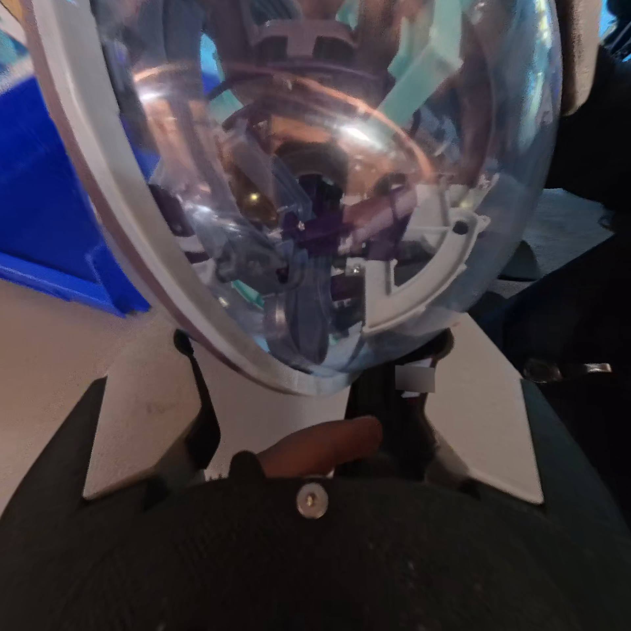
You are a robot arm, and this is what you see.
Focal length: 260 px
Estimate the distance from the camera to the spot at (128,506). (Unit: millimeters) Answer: From where the picture was taken, the spot at (128,506) is about 52 millimeters away.
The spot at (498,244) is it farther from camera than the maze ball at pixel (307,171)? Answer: yes
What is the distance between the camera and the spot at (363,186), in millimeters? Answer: The range from the camera to the spot at (363,186) is 60 millimeters.
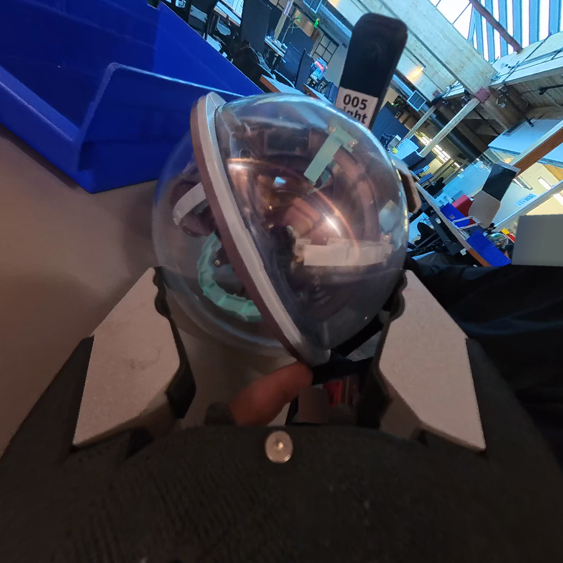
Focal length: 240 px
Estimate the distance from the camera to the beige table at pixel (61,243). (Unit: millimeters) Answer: From where the picture was taken, the beige table at pixel (61,243) is about 159 millimeters away.
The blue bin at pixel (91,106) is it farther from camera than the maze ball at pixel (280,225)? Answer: yes
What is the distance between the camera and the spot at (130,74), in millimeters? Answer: The range from the camera to the spot at (130,74) is 143 millimeters.
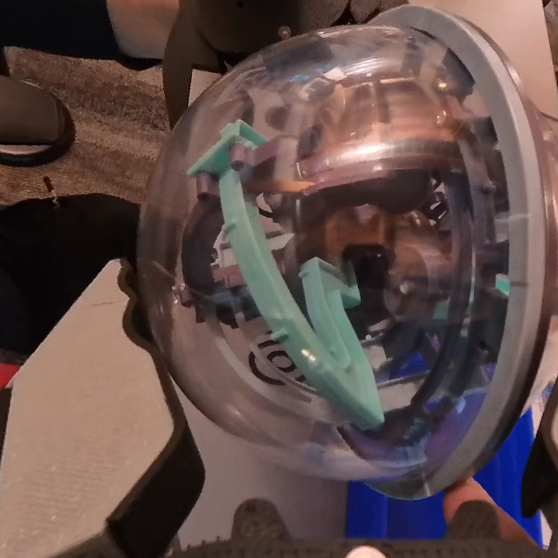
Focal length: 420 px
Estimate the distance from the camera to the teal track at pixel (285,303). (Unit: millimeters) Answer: From where the picture was taken, the teal track at pixel (285,303) is about 104 millimeters away.
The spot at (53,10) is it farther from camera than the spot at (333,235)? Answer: yes
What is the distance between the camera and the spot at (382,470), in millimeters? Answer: The range from the camera to the spot at (382,470) is 113 millimeters.
